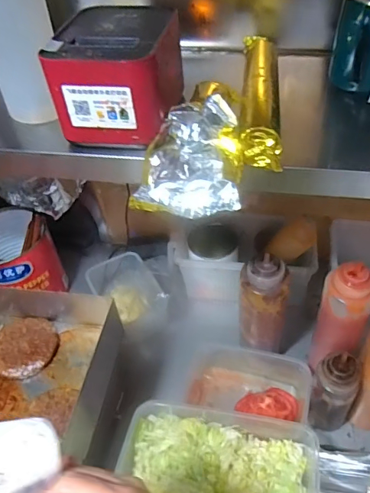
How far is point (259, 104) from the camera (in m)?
0.51
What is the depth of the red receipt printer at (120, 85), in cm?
49.4
